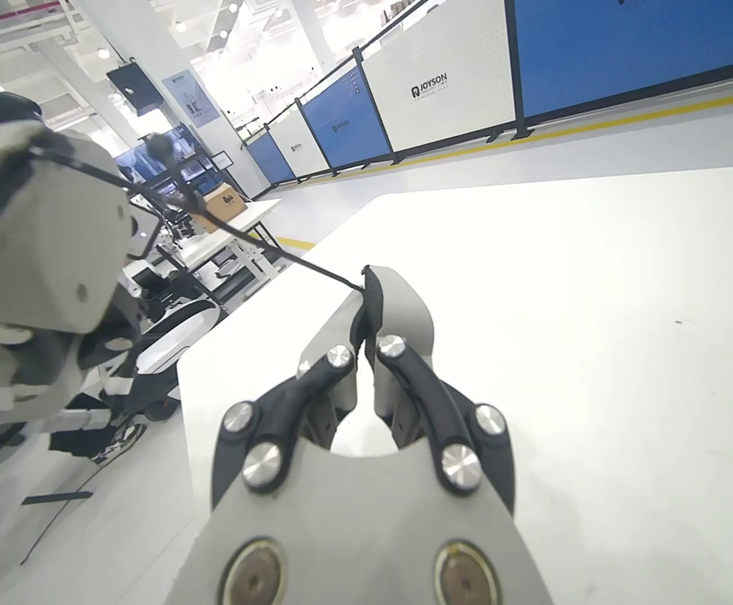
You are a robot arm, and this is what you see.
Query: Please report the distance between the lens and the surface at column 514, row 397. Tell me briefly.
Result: I'd say 0.2 m.
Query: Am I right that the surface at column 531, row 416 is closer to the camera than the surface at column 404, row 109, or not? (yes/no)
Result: Yes
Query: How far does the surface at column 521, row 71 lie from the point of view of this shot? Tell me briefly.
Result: The depth is 1.8 m.
